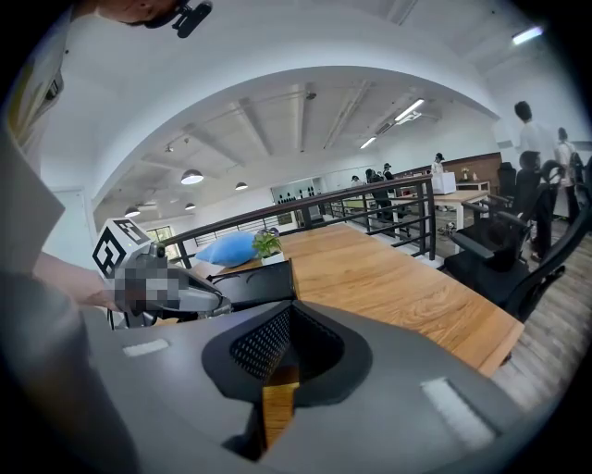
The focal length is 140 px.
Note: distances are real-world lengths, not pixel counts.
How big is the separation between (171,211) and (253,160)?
4.09 meters

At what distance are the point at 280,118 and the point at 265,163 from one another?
6.748 feet

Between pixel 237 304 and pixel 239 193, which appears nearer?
pixel 237 304

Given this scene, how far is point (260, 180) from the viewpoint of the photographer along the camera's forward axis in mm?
5295

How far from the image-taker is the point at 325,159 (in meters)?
5.27

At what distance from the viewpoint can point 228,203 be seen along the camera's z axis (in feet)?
17.06

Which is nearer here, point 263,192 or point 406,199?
point 406,199

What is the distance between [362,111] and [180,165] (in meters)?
5.84

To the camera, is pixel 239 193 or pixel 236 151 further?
pixel 239 193

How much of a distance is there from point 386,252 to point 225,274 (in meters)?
0.50

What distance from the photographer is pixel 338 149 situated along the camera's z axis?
5200 mm

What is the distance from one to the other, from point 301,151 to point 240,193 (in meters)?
2.99

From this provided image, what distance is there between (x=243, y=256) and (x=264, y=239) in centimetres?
18.1

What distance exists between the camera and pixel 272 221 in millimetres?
4801

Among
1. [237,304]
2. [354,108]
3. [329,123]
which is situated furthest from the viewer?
[329,123]

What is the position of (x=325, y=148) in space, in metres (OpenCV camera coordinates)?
(1.247, -3.480, 5.210)

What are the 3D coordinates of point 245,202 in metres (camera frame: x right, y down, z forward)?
(-1.935, -1.192, 5.239)

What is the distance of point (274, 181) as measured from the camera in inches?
211.18

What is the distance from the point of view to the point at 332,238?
696mm

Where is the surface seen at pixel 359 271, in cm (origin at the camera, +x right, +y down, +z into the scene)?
(17.4, 10.5, 35.0)

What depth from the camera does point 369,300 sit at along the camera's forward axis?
0.24m

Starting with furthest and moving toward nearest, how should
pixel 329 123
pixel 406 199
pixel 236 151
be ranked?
pixel 236 151, pixel 329 123, pixel 406 199

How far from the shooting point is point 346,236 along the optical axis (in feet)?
2.19
